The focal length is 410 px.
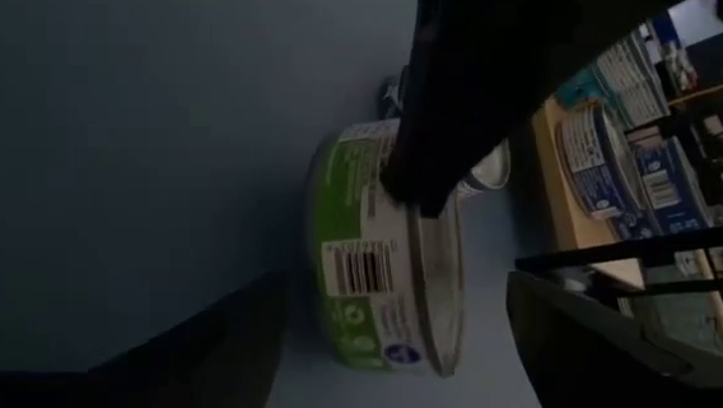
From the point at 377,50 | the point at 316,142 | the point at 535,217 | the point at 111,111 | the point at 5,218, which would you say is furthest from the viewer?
the point at 535,217

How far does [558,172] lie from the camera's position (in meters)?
0.30

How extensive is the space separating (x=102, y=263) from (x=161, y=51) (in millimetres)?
73

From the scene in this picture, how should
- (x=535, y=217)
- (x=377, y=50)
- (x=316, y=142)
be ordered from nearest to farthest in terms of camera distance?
(x=316, y=142)
(x=377, y=50)
(x=535, y=217)

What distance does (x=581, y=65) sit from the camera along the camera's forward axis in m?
0.08

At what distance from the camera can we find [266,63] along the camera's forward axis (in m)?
0.17

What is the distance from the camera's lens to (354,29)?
0.23m

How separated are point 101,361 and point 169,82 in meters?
0.09

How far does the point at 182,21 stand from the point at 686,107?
3.24m

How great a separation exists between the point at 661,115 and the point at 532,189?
0.14m

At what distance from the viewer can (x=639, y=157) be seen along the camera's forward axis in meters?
0.35

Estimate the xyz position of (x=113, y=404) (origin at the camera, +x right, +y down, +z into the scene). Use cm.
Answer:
(-2.6, 2.1, 4.1)

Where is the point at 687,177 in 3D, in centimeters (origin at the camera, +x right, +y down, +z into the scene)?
(25.4, -2.0, 32.3)

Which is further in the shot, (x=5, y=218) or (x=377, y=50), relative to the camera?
(x=377, y=50)

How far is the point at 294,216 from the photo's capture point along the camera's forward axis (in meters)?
0.16

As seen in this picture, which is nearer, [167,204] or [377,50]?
[167,204]

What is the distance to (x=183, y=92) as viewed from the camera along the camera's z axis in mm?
138

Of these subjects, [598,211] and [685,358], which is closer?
[685,358]

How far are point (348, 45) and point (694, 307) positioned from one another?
9.085 feet

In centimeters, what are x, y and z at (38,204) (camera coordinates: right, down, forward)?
(-7.8, 0.0, 9.8)

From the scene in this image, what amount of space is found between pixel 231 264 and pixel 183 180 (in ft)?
0.10

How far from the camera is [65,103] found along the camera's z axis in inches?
4.32

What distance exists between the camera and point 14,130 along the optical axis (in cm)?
9.9
